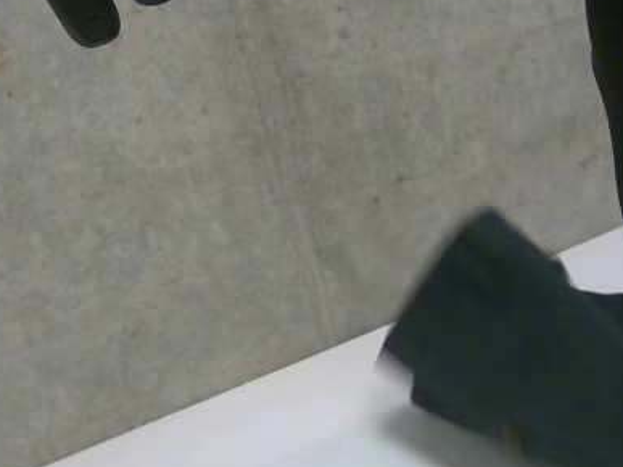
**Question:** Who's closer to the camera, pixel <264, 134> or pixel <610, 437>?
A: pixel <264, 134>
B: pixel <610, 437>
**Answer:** B

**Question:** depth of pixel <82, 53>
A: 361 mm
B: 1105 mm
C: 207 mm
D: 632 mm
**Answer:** D

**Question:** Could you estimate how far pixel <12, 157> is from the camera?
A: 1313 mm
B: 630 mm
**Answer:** B

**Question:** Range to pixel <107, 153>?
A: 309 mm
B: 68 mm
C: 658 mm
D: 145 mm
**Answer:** C

